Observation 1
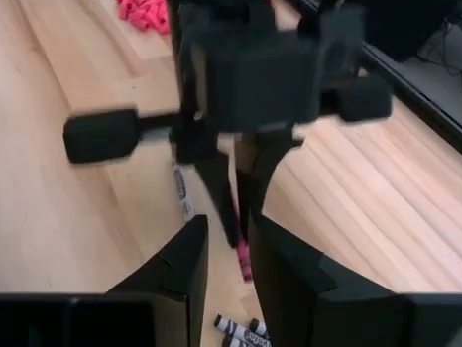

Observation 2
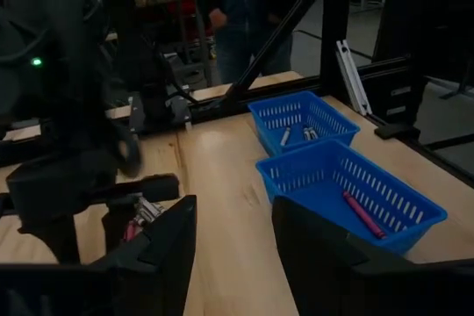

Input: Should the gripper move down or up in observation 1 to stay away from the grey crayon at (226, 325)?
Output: Up.
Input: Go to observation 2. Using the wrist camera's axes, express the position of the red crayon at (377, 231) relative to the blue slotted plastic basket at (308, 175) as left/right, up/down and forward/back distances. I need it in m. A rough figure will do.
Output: 0.05 m right / 0.06 m down / 0.07 m back.
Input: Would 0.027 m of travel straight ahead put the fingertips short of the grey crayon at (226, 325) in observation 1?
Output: Yes.
